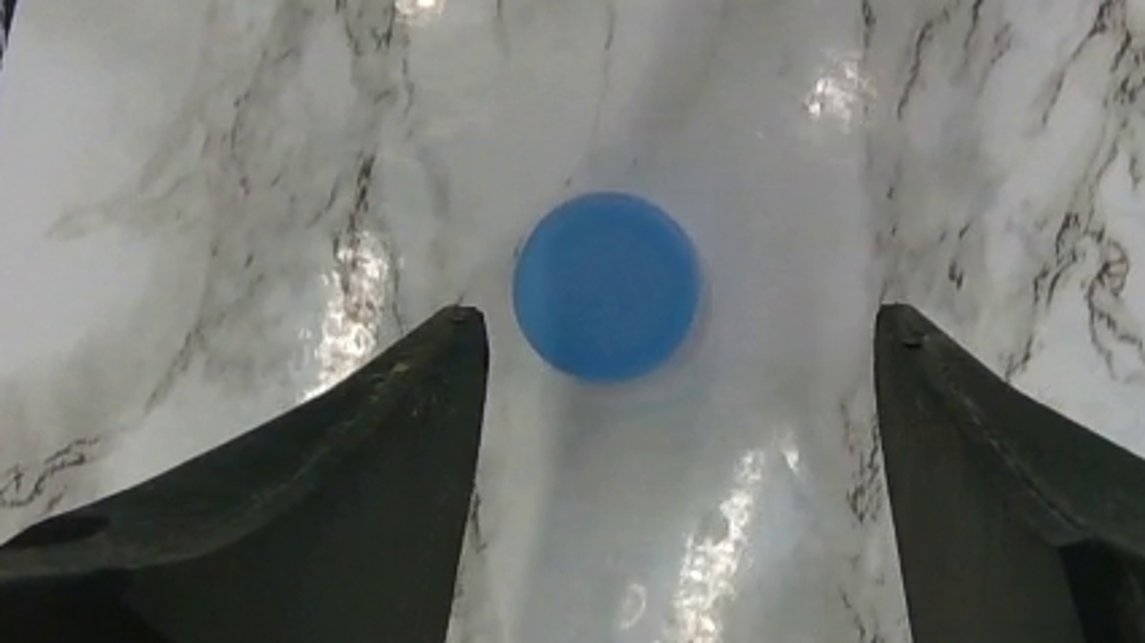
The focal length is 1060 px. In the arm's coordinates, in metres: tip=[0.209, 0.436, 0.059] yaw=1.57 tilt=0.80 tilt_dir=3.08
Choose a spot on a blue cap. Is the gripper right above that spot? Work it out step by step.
Blue cap: at (608, 270)
Where the gripper would land: (671, 289)
Error right in the image ~ -0.011 m
Error up in the image ~ 0.004 m
Image right, in the arm's axes = (cos(yaw), sin(yaw)) = (cos(1.57), sin(1.57)) = (0.001, 1.000)
Image up, in the arm's axes = (-sin(yaw), cos(yaw)) = (-1.000, 0.001)
Move = error right * image right + error up * image up = -0.011 * (0.001, 1.000) + 0.004 * (-1.000, 0.001) = (-0.004, -0.011) m
Target = tip + move = (0.209, 0.436) + (-0.004, -0.011) = (0.205, 0.425) m
Distance to move = sqrt((-0.004)**2 + (-0.011)**2) = 0.012 m
Lined up (within 0.02 m)? 0.012 < 0.02, so yes
